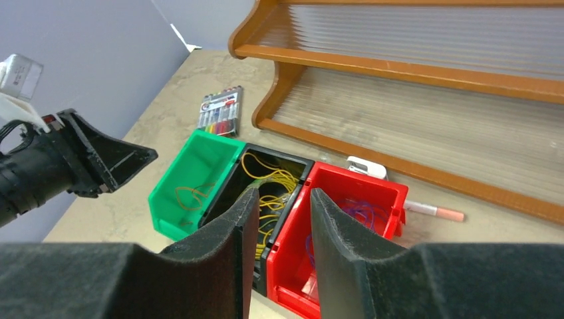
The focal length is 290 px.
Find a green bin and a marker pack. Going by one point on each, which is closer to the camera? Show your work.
Green bin: at (206, 159), depth ≈ 53.1 cm
Marker pack: at (220, 107), depth ≈ 62.4 cm
Depths: 53.1 < 62.4
Closer: green bin
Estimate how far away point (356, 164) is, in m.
0.429
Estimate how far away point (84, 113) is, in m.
0.685
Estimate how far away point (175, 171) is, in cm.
48.1
